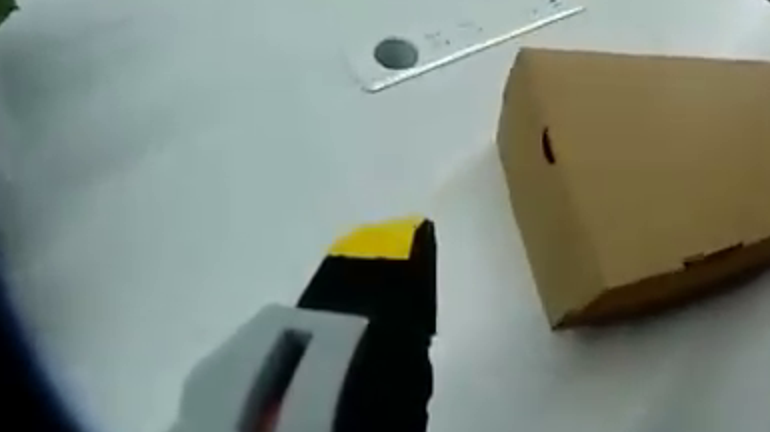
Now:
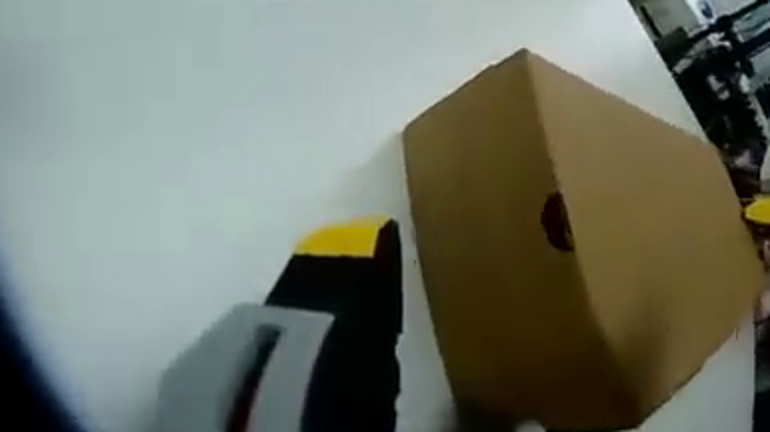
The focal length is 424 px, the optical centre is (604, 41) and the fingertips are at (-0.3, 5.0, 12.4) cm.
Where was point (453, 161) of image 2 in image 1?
[513, 144]
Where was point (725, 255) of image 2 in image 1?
out of view
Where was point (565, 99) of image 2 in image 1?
[567, 72]
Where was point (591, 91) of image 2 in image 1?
[609, 58]
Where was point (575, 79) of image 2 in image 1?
[586, 53]
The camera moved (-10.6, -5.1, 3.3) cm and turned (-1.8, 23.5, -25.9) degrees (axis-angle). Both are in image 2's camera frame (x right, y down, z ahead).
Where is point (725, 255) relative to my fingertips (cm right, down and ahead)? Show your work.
Same point in image 1: out of view, so can't triangulate
Depth by eye ≈ 25.6 cm
Right of the camera ≈ 8.3 cm
Down from the camera ≈ 14.7 cm
From the fingertips = (right, down, depth) − fingertips = (8.3, 14.7, 25.6) − (-0.3, 5.0, 12.4) = (8.6, 9.7, 13.2) cm
Between the fingers? no
